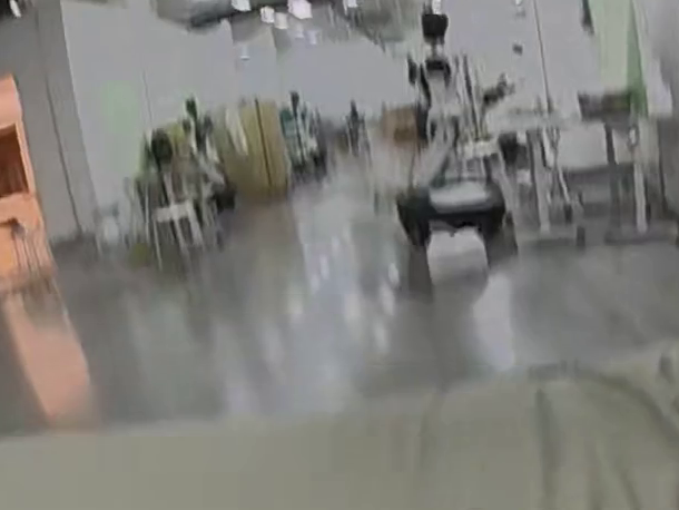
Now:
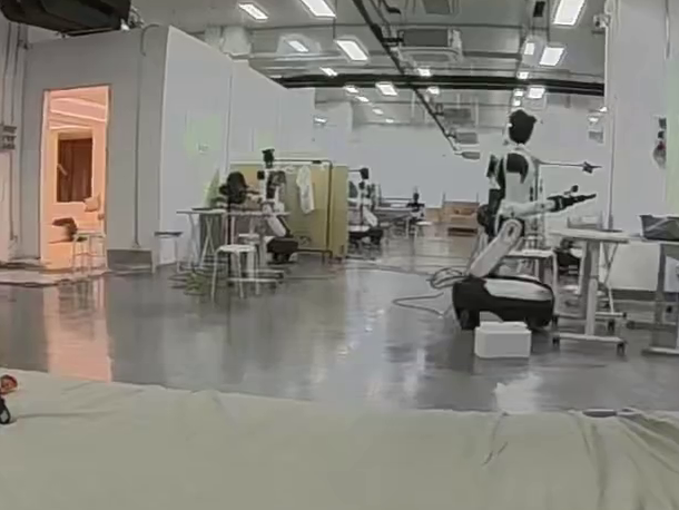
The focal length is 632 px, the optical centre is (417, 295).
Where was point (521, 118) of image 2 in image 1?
[432, 20]
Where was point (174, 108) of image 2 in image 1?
[84, 81]
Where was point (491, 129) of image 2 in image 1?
[415, 27]
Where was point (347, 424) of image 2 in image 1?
[266, 444]
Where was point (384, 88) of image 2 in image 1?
[298, 7]
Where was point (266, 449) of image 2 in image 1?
[177, 502]
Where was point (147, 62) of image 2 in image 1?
[47, 42]
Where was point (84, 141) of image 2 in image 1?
[7, 134]
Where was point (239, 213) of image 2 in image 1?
[173, 172]
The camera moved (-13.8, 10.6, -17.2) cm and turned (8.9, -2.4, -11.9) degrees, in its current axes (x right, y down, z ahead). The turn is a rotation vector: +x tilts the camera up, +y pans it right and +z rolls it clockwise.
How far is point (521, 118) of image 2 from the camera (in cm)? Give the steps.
In image 1: (432, 20)
Lens distortion: too large to triangulate
Estimated depth ≈ 435.2 cm
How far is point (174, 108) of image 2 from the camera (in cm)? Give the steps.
In image 1: (84, 81)
Lens distortion: too large to triangulate
Estimated depth ≈ 723.0 cm
